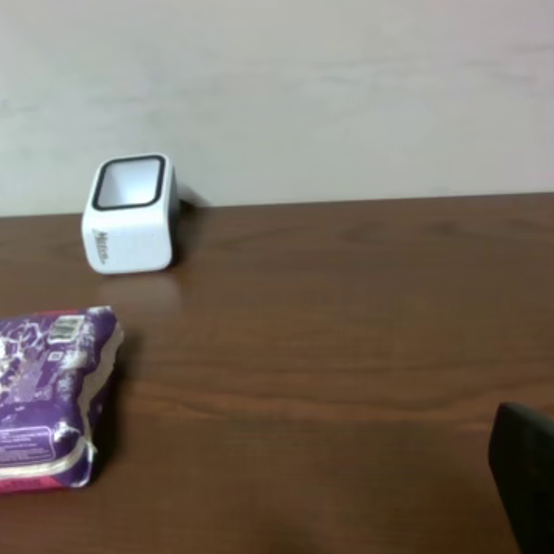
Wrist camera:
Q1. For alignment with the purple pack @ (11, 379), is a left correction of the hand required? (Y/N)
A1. Y

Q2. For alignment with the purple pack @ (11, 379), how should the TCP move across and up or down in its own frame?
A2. left: 12.7 centimeters; down: 10.9 centimeters

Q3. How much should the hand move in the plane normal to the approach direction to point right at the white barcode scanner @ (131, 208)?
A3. left: 9.2 centimeters; down: 7.3 centimeters

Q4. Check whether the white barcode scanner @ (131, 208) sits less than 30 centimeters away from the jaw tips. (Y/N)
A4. N

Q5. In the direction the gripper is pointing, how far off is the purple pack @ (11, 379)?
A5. approximately 17.5 centimeters

